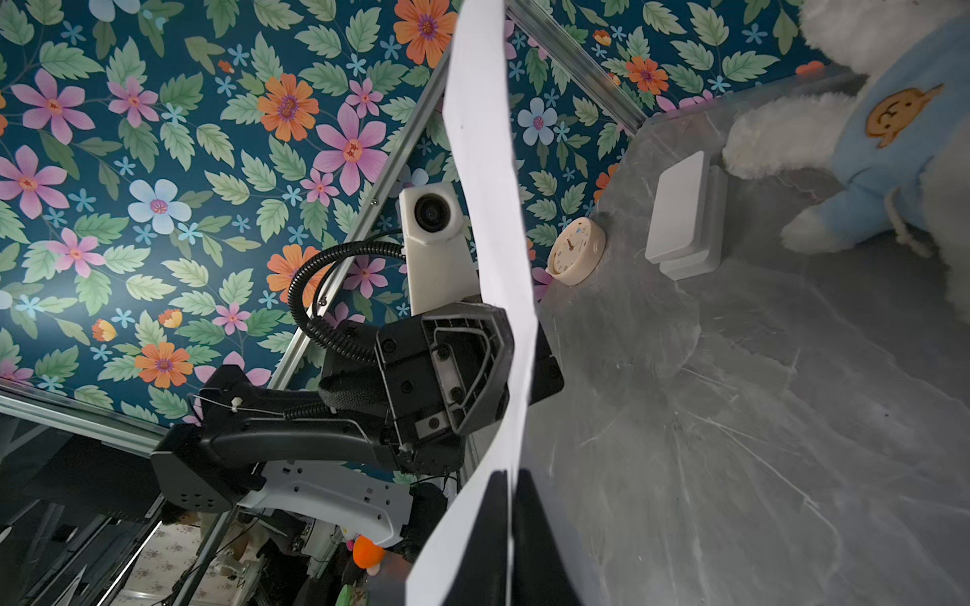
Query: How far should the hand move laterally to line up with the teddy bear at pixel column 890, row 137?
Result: right: 271 mm
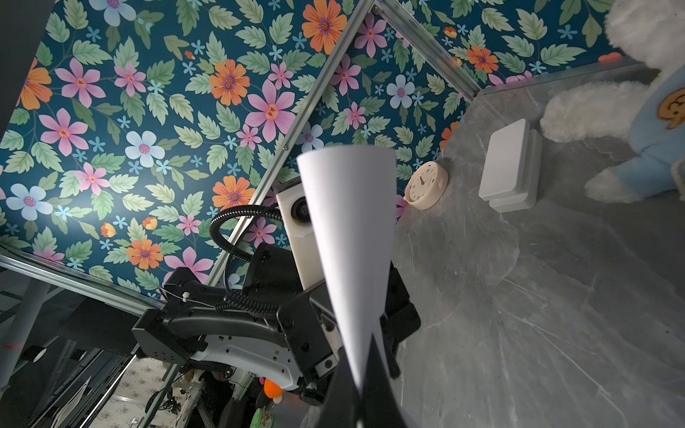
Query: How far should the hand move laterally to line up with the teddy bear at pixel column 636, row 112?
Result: right: 325 mm
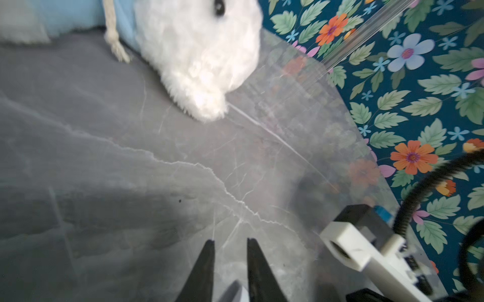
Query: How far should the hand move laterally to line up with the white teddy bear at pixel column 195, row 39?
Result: left: 29 mm
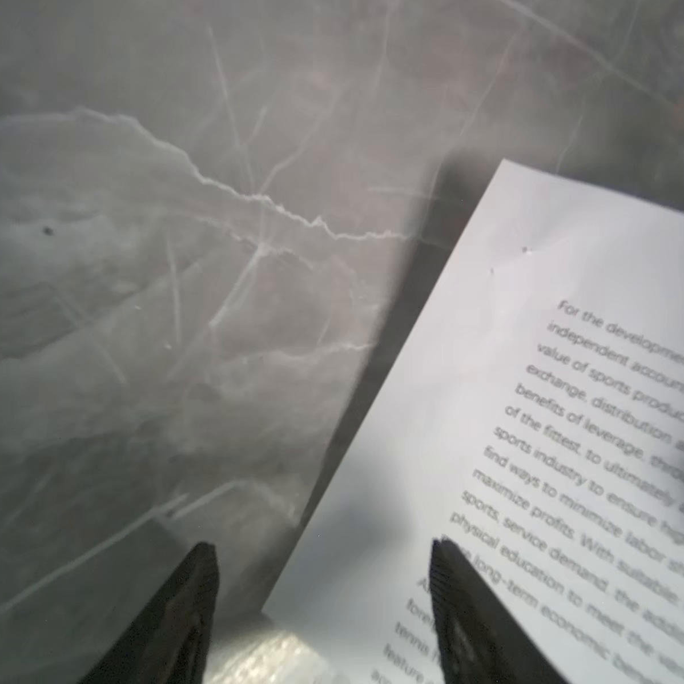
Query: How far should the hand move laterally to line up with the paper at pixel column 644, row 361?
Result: right: 84 mm
